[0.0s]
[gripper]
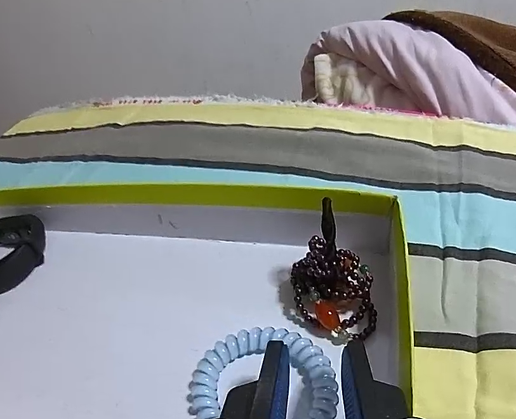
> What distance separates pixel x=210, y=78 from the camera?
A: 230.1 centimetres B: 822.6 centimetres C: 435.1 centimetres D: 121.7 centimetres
D: 121.7 centimetres
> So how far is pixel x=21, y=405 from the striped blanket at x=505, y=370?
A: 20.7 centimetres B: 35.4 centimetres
A: 20.7 centimetres
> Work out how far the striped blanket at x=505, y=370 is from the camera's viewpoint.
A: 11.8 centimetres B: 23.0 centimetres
A: 11.8 centimetres
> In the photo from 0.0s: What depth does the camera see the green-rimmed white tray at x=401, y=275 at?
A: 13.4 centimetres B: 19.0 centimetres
A: 13.4 centimetres
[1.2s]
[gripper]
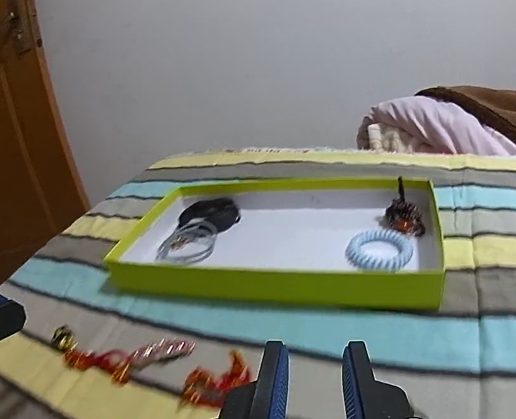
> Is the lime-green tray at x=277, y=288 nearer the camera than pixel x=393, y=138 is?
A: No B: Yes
B: Yes
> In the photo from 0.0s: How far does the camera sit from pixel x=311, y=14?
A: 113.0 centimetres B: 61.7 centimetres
A: 113.0 centimetres
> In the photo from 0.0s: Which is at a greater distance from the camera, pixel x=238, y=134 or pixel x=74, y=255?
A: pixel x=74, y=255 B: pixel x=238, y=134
B: pixel x=238, y=134
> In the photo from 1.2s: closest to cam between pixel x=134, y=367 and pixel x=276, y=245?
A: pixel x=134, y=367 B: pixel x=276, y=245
A: pixel x=134, y=367
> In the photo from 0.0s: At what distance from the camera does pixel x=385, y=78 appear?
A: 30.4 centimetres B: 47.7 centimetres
B: 47.7 centimetres
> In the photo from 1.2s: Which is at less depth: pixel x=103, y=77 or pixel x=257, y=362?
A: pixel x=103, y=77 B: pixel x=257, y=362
B: pixel x=257, y=362
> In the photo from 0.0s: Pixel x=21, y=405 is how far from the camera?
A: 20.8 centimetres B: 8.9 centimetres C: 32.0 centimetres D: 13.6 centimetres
D: 13.6 centimetres
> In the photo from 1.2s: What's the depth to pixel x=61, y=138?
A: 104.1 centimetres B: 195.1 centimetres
A: 104.1 centimetres
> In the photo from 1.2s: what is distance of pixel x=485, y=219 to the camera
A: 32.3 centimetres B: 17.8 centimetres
A: 32.3 centimetres
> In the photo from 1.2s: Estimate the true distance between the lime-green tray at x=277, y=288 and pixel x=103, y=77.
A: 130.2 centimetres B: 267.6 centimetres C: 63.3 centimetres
A: 130.2 centimetres
